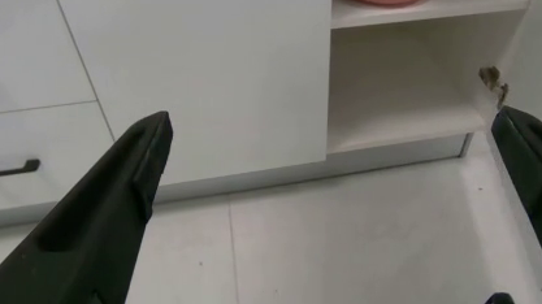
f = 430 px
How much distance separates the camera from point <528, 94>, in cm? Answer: 76.6 cm
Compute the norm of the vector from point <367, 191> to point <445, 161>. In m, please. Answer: 0.210 m
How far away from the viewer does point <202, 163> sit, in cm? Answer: 81.6 cm
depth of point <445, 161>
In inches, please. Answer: 38.1 in
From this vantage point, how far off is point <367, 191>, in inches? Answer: 36.4 in
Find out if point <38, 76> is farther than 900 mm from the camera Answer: No
